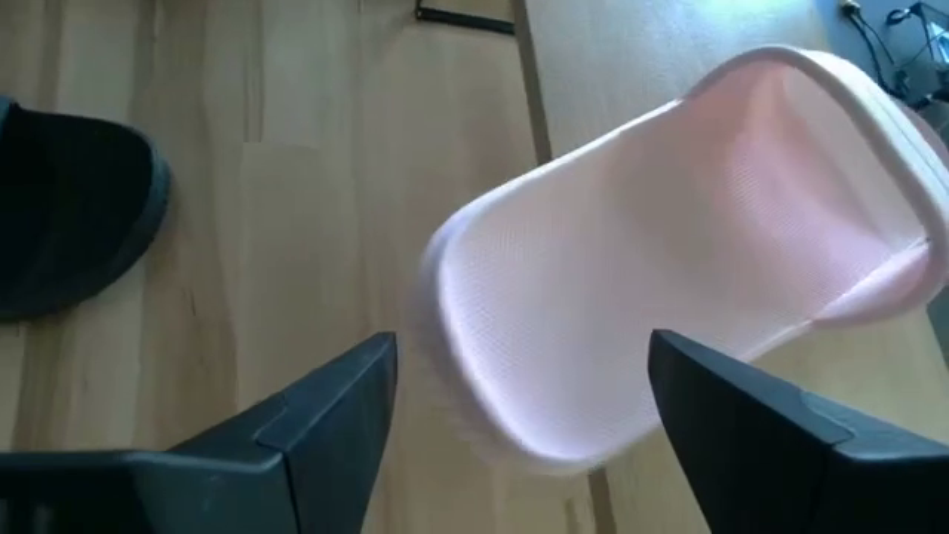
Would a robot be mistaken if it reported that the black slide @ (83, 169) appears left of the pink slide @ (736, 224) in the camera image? no
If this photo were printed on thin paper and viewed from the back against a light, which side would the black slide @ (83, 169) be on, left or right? right
